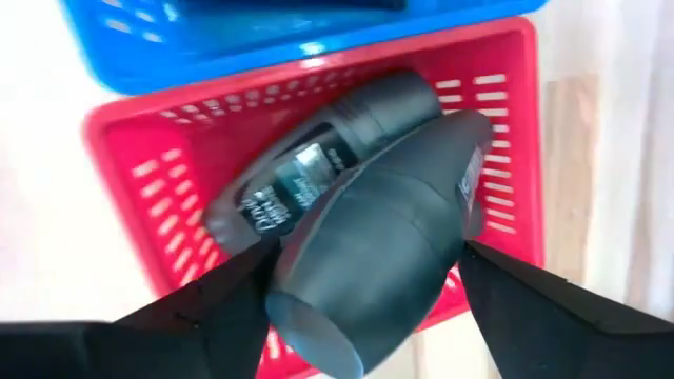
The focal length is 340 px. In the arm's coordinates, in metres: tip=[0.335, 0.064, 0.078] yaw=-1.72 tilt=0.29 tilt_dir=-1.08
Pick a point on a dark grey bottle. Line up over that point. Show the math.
Dark grey bottle: at (369, 262)
Going straight down, the gripper lands at: (371, 252)
Error right in the picture ~ -0.009 m
Error up in the picture ~ 0.009 m, ignoring height (the point only appears below the landing spot because of the viewpoint)
Picture right, in the arm's axes = (cos(yaw), sin(yaw)) = (cos(-1.72), sin(-1.72)) = (-0.149, -0.989)
Picture up, in the arm's axes = (-sin(yaw), cos(yaw)) = (0.989, -0.149)
Move = error right * picture right + error up * picture up = -0.009 * (-0.149, -0.989) + 0.009 * (0.989, -0.149) = (0.010, 0.008) m
Goal = tip + move = (0.335, 0.064) + (0.010, 0.008) = (0.345, 0.072) m
Distance to move = sqrt(0.010**2 + 0.008**2) = 0.013 m
Lined up before the move (within 0.02 m)? 0.013 < 0.02, so yes
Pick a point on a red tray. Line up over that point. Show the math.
Red tray: at (147, 200)
Going straight down, the gripper lands at: (371, 252)
Error right in the picture ~ -0.072 m
Error up in the picture ~ 0.015 m
Picture right, in the arm's axes = (cos(yaw), sin(yaw)) = (cos(-1.72), sin(-1.72)) = (-0.149, -0.989)
Picture up, in the arm's axes = (-sin(yaw), cos(yaw)) = (0.989, -0.149)
Move = error right * picture right + error up * picture up = -0.072 * (-0.149, -0.989) + 0.015 * (0.989, -0.149) = (0.026, 0.069) m
Goal = tip + move = (0.335, 0.064) + (0.026, 0.069) = (0.361, 0.133) m
Distance to move = sqrt(0.026**2 + 0.069**2) = 0.074 m
Lined up before the move (within 0.02 m)? 0.074 >= 0.02, so no
